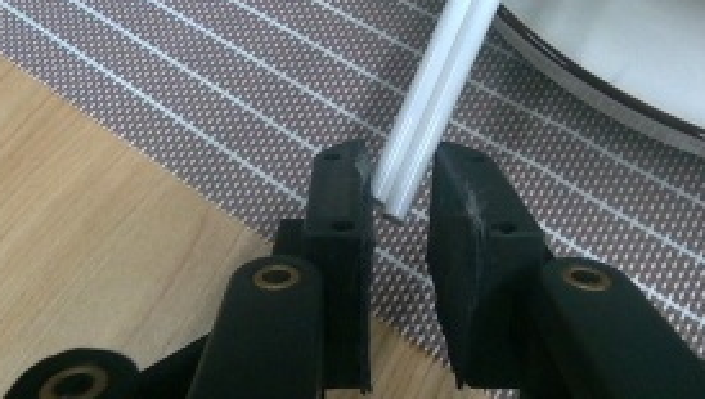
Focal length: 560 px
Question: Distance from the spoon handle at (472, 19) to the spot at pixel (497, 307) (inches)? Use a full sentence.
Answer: The segment joining the spot at pixel (497, 307) and the spoon handle at (472, 19) has a length of 2.2 inches.

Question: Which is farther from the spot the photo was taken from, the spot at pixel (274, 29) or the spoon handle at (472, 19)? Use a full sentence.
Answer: Of the spot at pixel (274, 29) and the spoon handle at (472, 19), the camera is farther from the spot at pixel (274, 29).

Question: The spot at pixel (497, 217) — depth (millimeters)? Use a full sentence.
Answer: The spot at pixel (497, 217) is at a depth of 80 millimeters.

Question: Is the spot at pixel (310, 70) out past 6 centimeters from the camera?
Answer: Yep

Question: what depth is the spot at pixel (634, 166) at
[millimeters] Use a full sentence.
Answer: Relative to the camera, the spot at pixel (634, 166) sits at a depth of 133 millimeters.

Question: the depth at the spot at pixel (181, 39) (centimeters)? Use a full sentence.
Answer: In camera coordinates, the spot at pixel (181, 39) has a depth of 15.4 centimeters.

